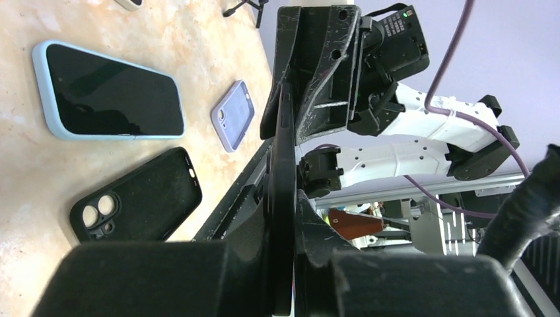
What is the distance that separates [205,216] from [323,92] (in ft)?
0.78

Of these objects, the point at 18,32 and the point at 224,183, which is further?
the point at 224,183

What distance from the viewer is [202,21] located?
1.493ft

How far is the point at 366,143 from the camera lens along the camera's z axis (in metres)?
0.86

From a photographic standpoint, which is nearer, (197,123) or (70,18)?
(70,18)

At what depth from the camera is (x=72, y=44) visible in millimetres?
225

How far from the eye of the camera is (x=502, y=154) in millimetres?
435

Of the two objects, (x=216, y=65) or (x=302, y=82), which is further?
(x=216, y=65)

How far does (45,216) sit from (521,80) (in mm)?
927

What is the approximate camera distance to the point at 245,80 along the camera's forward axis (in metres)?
0.58

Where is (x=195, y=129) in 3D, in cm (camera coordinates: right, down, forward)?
(-12.1, -3.9, 38.7)

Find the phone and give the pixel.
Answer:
(285, 132)

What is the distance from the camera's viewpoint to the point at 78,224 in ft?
0.69

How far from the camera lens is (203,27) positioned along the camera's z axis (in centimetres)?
45.2

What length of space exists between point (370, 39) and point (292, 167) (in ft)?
0.81

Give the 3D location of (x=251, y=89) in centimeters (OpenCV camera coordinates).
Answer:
(-7.0, -14.8, 61.1)

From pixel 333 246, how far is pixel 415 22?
284 millimetres

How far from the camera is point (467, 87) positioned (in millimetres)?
723
